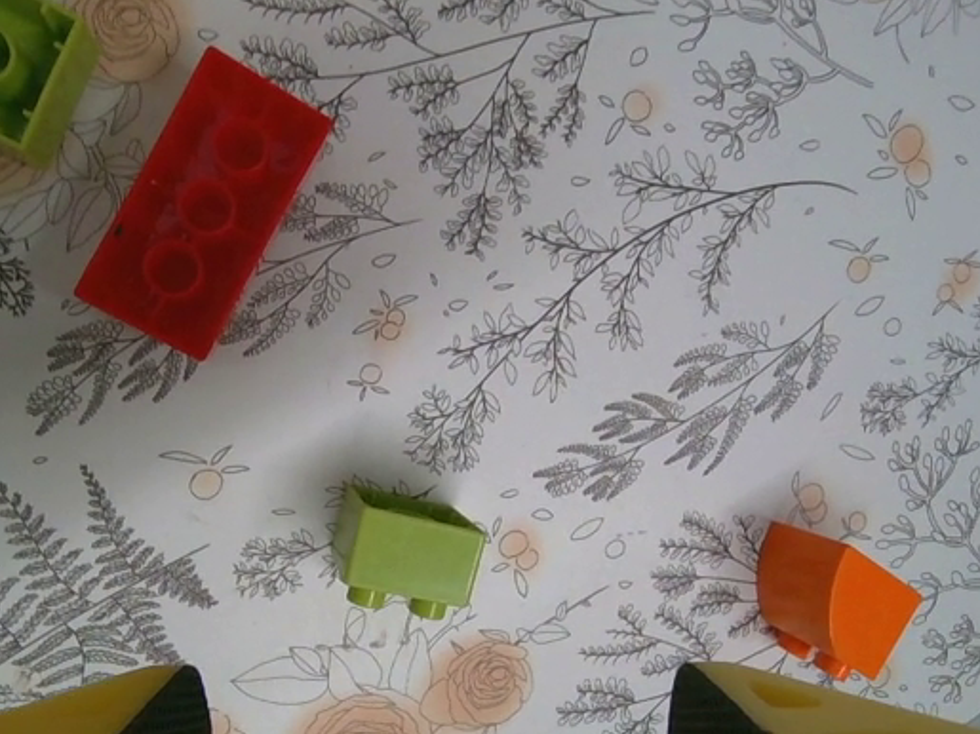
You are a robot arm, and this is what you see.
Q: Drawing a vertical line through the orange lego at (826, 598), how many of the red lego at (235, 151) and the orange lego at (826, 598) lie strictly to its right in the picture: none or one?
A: none
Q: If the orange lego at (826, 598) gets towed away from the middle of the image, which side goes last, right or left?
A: left
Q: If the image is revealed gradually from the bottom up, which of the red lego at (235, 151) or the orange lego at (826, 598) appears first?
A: the orange lego
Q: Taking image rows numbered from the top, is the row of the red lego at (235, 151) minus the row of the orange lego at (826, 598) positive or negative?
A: negative
